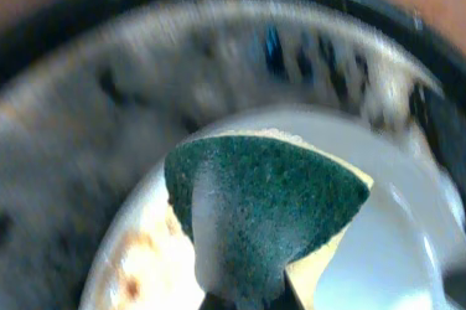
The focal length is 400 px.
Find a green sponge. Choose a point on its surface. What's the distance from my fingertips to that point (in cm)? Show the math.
Where the fingertips would meet: at (250, 291), depth: about 9.5 cm
Green sponge: at (263, 192), depth: about 8.4 cm
Ahead = object depth - fingertip depth = 8.4 - 9.5 = -1.1 cm
Right of the fingertips: about 0.3 cm
Down from the fingertips: about -2.5 cm
Distance = sqrt(ahead^2 + right^2 + down^2) = sqrt((-1.1)^2 + 0.3^2 + (-2.5)^2) = 2.7 cm
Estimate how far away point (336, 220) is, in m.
0.09
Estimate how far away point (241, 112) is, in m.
0.19
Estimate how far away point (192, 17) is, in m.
0.19
